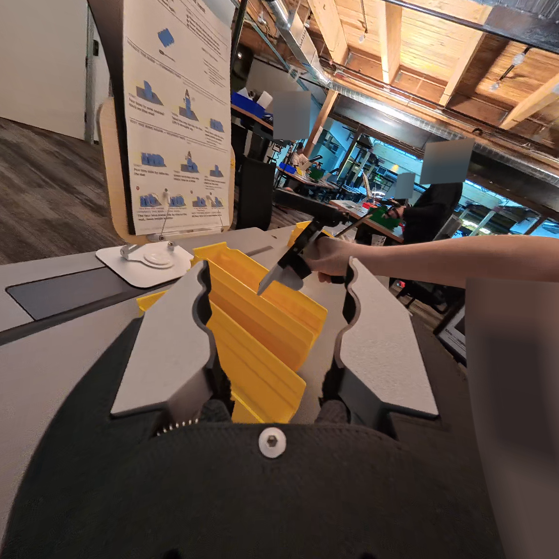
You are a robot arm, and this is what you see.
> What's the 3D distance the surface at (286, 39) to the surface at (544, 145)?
513 cm
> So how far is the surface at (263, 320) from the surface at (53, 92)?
442 cm
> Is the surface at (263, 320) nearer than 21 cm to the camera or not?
Nope
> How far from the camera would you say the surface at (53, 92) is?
291 cm
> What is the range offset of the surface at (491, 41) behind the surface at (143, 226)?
280 cm
